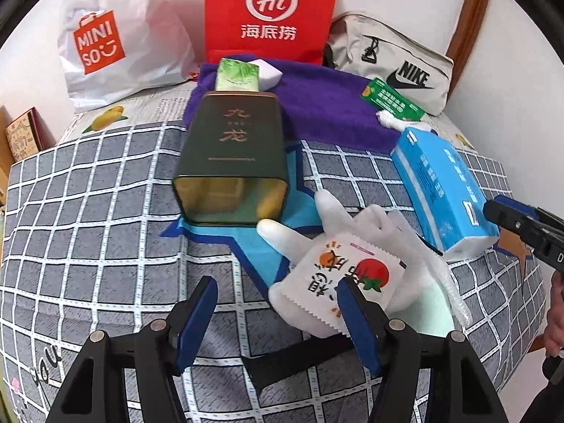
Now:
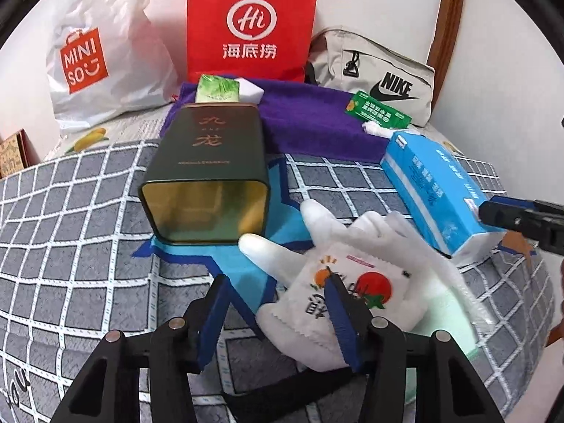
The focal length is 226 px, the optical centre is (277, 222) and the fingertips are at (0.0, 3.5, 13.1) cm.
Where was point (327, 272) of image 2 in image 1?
[331, 255]
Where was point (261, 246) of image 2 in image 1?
[277, 230]
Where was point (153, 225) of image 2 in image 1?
[182, 209]
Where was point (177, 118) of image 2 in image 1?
[202, 106]
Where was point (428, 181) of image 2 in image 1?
[432, 181]
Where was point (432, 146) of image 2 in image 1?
[440, 144]
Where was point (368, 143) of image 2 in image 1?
[381, 136]
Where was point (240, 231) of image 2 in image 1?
[258, 216]
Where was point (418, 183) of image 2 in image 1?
[423, 180]
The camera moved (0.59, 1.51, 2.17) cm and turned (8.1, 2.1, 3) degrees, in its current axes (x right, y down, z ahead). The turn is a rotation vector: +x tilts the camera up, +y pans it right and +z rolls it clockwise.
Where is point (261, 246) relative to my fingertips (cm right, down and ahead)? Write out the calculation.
Same point in image 1: (277, 230)
Lens distortion: small
Without the rotation = (277, 230) rotated by (-8.1, -2.1, -3) degrees = (270, 263)
Shift in y = 263 - 246 = 17 px
Pixels from centre = 263 - 222 = 41 px
Depth = (focal length * move down - pixels from centre * move ahead) / shift = (226 * 1.51 - 41 * 2.17) / 17 = (341.26 - 88.97) / 17 = 252.29 / 17 = 14.8 cm
Right of the camera = (x - centre x) * depth / focal length = (261 - 277) * 14.8 / 226 = -1.0 cm
Down from the camera = (y - centre y) * depth / focal length = (246 - 222) * 14.8 / 226 = 1.6 cm
From the fingertips = (right, down, depth) - fingertips = (-1.0, 1.6, 14.8) - (0.0, 3.5, 13.1) = (-1.0, -1.9, 1.7) cm
Would closing now pinch that exact spot? no
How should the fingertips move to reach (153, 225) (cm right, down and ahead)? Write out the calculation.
Same point in image 1: (182, 209)
Lens distortion: noticeable, but triangulation still works here
Without the rotation = (182, 209) rotated by (-8.1, -2.1, -3) degrees = (172, 246)
Shift in y = 246 - 225 = 21 px
Pixels from centre = 246 - 222 = 24 px
Depth = (focal length * move down - pixels from centre * move ahead) / shift = (226 * 1.51 - 24 * 2.17) / 21 = (341.26 - 52.08) / 21 = 289.18 / 21 = 13.8 cm
Right of the camera ~ -8.5 cm
Down from the camera ~ 0.2 cm
From the fingertips = (right, down, depth) - fingertips = (-8.5, 0.2, 13.8) - (0.0, 3.5, 13.1) = (-8.5, -3.3, 0.7) cm
Would closing now pinch that exact spot? no
